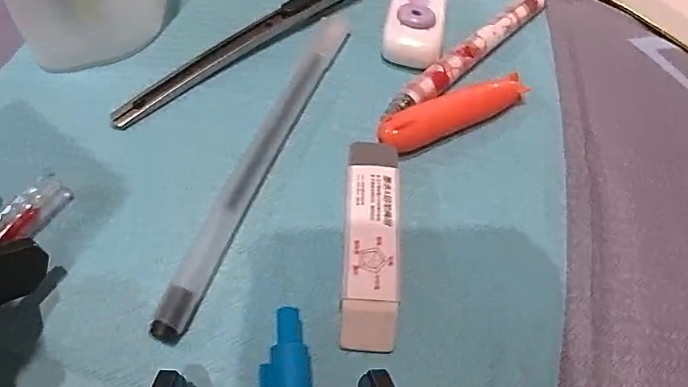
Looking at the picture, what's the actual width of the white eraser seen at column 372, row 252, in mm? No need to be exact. 15
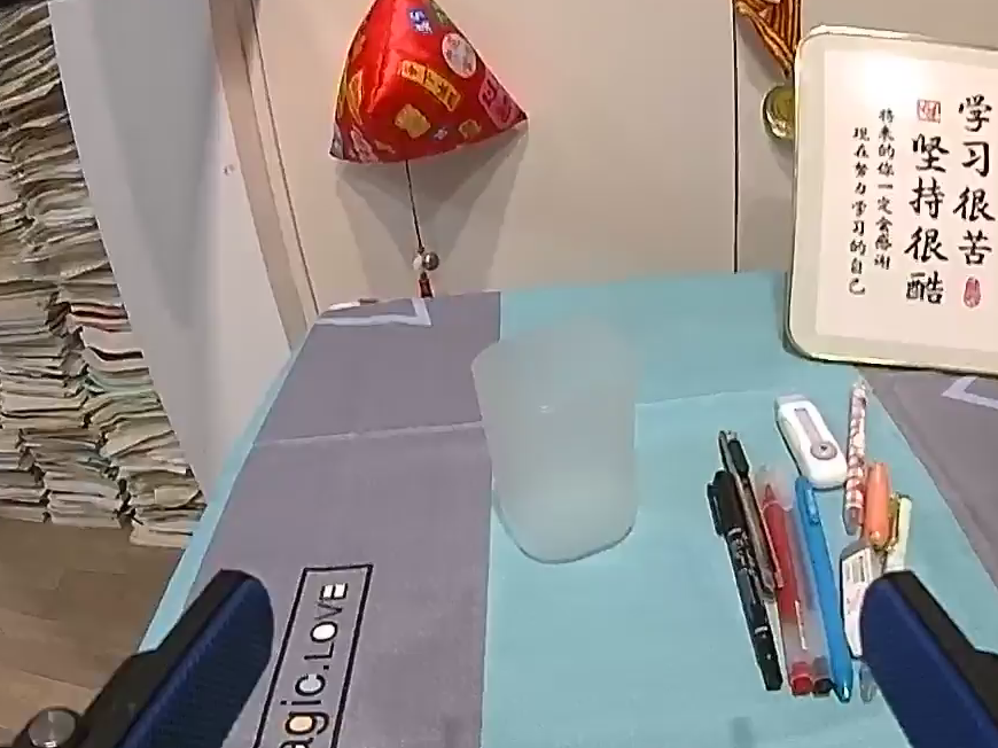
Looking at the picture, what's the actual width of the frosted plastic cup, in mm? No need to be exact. 67
